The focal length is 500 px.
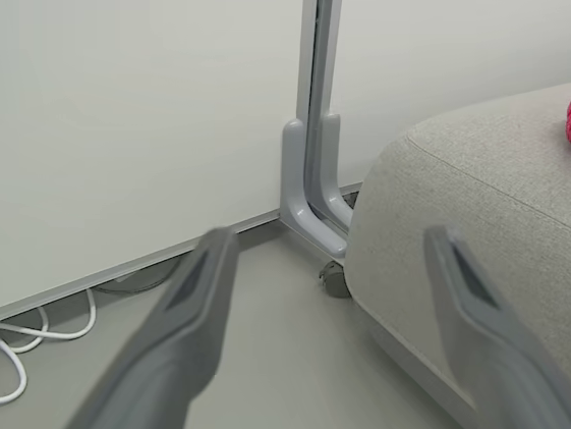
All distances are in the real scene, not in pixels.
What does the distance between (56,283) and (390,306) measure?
17.55 inches

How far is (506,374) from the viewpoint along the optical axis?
0.206 ft

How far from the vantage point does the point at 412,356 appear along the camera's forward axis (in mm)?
578

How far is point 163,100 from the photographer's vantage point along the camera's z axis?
2.174ft

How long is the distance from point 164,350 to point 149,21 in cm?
60.0

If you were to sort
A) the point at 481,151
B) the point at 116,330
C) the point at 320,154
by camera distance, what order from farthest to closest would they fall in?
the point at 320,154 > the point at 116,330 > the point at 481,151

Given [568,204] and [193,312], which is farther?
[568,204]

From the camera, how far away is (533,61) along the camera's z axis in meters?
1.117

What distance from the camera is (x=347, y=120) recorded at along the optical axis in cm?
87.9

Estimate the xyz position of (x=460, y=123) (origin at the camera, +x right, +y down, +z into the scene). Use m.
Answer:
(0.199, -0.103, 0.541)

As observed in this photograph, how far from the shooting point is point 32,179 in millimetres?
616

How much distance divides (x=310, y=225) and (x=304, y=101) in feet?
0.690

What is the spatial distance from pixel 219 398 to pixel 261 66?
1.500ft

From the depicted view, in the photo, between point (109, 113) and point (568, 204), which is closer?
point (568, 204)

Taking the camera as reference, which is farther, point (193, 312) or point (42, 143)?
point (42, 143)

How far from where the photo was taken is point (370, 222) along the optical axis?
581 millimetres

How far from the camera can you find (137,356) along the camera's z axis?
7.8 centimetres

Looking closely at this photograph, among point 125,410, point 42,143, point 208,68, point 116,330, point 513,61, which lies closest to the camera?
point 125,410

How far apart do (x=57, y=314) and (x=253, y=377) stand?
31.2 cm

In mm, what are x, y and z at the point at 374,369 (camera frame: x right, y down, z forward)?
(126, 217, 690)

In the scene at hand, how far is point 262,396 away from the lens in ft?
2.145

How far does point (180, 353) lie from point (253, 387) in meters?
0.624

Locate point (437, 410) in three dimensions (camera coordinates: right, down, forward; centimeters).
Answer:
(20.0, 25.7, 63.5)
